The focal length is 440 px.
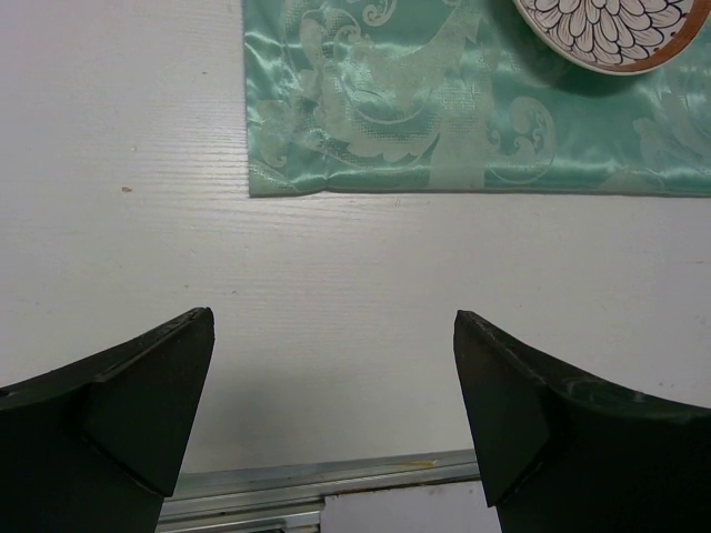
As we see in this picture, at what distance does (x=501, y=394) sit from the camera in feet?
0.336

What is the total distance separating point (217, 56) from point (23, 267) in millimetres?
201

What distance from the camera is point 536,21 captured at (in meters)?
0.356

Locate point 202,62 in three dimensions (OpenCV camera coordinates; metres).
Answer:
(-0.105, -0.152, 0.315)

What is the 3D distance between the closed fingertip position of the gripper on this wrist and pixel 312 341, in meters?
0.190

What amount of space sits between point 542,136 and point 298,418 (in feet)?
0.987

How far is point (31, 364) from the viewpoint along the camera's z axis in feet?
0.972

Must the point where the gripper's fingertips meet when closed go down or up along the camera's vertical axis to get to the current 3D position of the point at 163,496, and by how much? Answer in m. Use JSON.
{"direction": "down", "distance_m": 0.042}

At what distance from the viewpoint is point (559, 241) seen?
14.77 inches

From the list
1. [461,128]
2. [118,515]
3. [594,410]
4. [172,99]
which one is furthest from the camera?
[461,128]

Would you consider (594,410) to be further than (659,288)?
No

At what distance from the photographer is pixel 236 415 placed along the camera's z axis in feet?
1.063

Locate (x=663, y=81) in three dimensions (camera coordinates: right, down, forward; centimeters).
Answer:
(28.5, -17.0, 38.8)

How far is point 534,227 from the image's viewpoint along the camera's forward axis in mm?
370

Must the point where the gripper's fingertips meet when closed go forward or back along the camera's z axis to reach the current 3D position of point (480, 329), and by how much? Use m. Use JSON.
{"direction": "back", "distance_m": 0.028}

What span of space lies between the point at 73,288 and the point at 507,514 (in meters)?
0.307

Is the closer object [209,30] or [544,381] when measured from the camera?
[544,381]

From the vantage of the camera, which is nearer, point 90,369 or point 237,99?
point 90,369

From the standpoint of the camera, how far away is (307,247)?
332 millimetres

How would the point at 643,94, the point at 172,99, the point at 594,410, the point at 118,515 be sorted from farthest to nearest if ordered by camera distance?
1. the point at 643,94
2. the point at 172,99
3. the point at 118,515
4. the point at 594,410

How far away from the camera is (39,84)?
29.5cm

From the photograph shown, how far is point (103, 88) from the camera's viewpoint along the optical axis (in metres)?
0.303

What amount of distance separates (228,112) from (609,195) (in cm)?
33.1

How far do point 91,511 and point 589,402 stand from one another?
9.2cm

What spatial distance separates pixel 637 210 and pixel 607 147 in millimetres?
68

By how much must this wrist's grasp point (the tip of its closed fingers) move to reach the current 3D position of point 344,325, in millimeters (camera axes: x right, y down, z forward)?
(4, 26, 190)

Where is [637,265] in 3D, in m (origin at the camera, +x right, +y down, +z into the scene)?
(0.263, -0.004, 0.391)
